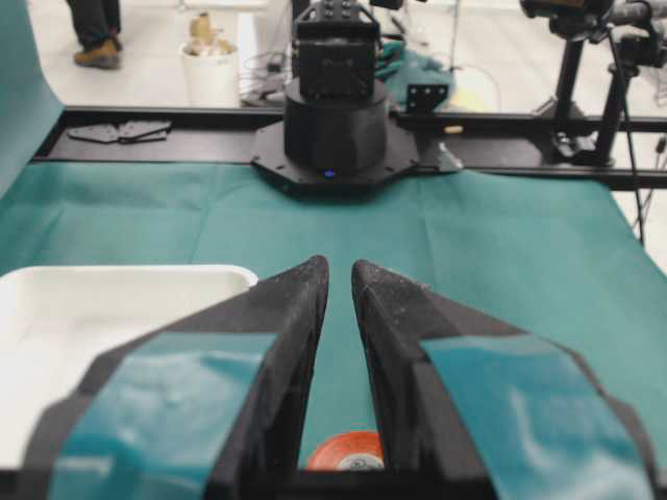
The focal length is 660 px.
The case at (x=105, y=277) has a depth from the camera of 57 centimeters.
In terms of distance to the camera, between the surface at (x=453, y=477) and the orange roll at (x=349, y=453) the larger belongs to the orange roll at (x=349, y=453).
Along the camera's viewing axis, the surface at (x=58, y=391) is 51 centimeters out.
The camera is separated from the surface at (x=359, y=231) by 72 centimeters.
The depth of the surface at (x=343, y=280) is 64 centimeters.
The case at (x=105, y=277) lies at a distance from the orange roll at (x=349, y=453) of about 26 centimeters.
